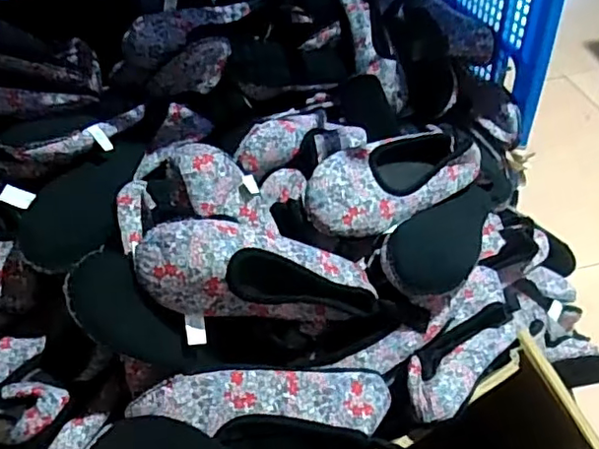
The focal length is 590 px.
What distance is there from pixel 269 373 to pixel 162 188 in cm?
23.0

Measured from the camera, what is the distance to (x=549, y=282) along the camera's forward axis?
962 mm

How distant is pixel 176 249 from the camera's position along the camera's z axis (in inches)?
21.64

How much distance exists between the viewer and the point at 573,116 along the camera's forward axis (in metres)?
1.549

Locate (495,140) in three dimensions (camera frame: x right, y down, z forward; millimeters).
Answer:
(305, -131, 919)

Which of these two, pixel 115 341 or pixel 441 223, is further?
pixel 441 223

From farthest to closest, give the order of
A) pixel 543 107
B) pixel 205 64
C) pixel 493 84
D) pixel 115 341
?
pixel 543 107
pixel 493 84
pixel 205 64
pixel 115 341

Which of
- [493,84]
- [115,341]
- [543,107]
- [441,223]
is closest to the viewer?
[115,341]

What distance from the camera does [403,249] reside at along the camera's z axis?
0.650 metres

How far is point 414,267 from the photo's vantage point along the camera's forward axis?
63.5cm

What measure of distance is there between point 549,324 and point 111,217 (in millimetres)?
626

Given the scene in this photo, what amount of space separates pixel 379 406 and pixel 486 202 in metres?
0.335

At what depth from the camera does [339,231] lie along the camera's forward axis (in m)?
0.667

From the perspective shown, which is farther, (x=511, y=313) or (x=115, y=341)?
(x=511, y=313)

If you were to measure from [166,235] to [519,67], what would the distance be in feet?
2.021

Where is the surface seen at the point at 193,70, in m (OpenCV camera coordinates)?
(-0.156, -0.227, 0.866)

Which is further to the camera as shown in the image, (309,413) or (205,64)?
(205,64)

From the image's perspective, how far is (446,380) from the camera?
0.626 metres

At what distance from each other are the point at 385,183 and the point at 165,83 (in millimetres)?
382

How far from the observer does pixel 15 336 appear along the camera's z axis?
66.2 cm

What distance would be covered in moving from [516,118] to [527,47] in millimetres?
104

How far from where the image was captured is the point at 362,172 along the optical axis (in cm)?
67.7

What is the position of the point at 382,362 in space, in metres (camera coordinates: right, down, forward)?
(0.091, 0.150, 0.640)
